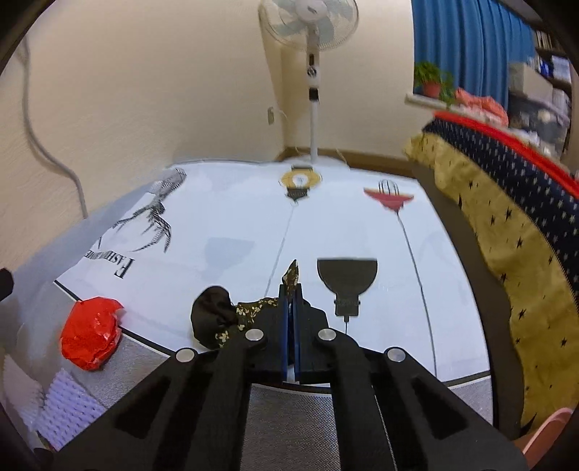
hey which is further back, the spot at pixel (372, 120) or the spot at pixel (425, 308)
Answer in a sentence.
I think the spot at pixel (372, 120).
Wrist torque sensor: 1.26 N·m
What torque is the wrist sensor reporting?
The wrist sensor is reporting 1.26 N·m.
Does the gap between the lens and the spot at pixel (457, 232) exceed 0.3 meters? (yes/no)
Yes.
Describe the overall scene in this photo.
A black gripper reaches over a surface covered with a white cloth printed with utensil-like shapes. A dark crumpled item and a shiny red package lie near the gripper, with more crumpled items at the lower left. Behind the surface are pale walls, a standing fan and a cluttered area by a curtain.
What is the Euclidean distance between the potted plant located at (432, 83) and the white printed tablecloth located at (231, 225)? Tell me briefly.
Close to 1.672 meters.
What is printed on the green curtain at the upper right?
The curtain is blue and looks plain.
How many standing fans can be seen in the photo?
There is one standing fan.
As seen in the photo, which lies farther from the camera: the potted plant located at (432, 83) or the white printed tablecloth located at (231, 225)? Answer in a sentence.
I'd go with the potted plant.
